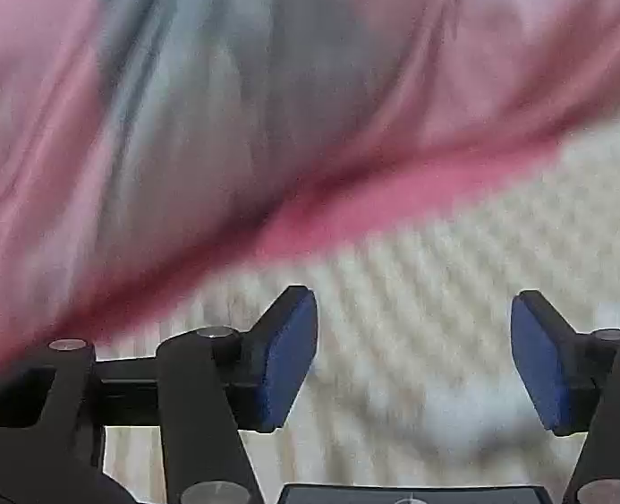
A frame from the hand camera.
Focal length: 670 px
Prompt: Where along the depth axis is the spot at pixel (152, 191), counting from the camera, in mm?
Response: Approximately 286 millimeters.

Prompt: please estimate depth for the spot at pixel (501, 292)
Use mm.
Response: It's 214 millimeters away.

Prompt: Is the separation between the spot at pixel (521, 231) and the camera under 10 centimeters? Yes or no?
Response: No.

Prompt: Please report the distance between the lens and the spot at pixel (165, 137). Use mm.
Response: 279 millimeters, roughly.

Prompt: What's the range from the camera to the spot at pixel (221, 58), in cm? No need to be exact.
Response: About 28 centimeters from the camera.

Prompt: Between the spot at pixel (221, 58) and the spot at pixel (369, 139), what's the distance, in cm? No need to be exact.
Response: About 9 centimeters apart.

